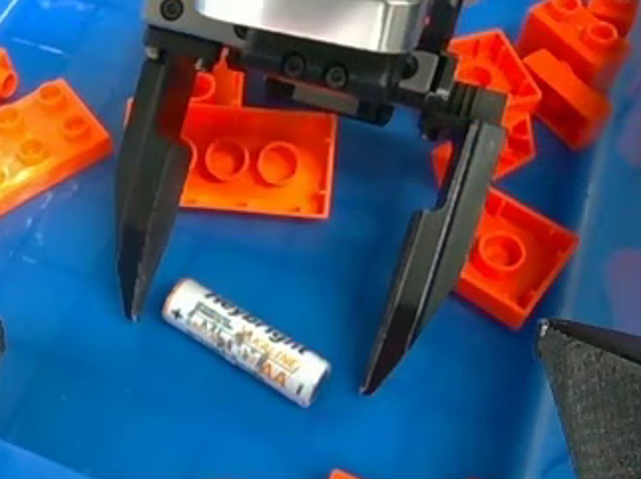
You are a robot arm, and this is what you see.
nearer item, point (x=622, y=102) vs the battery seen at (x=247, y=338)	battery seen at (x=247, y=338)
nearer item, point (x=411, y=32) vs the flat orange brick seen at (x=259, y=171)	point (x=411, y=32)
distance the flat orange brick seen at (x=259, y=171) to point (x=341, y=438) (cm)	7.7
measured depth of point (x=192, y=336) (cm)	21.0
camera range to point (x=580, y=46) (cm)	25.2
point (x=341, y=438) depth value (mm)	199
